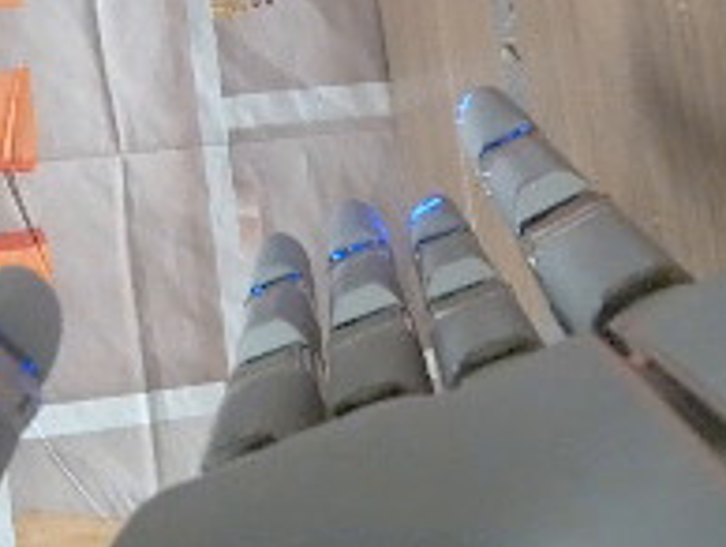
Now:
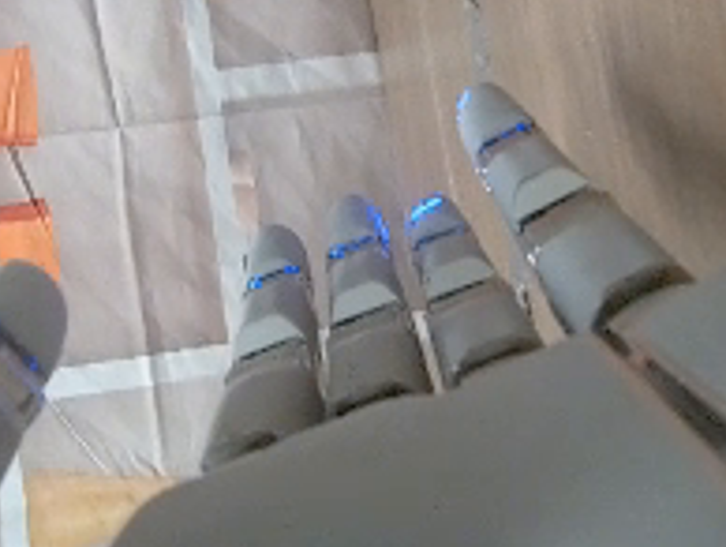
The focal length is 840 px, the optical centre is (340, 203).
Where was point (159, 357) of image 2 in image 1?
[156, 394]
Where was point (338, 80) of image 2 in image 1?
[349, 109]
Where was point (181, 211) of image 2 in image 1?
[183, 242]
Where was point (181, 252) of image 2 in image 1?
[182, 285]
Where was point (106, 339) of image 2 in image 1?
[103, 374]
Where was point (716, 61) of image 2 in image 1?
out of view
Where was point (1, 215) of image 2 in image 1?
out of view
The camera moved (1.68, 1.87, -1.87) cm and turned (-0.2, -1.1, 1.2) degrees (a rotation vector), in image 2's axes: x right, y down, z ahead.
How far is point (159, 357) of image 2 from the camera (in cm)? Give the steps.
Same point in image 1: (156, 394)
Lens distortion: small, but non-square pixels can throw off triangulation
Estimated depth ~ 54.6 cm
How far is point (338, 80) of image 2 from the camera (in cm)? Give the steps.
Same point in image 1: (349, 109)
Lens distortion: small, but non-square pixels can throw off triangulation
Estimated depth ~ 56.7 cm
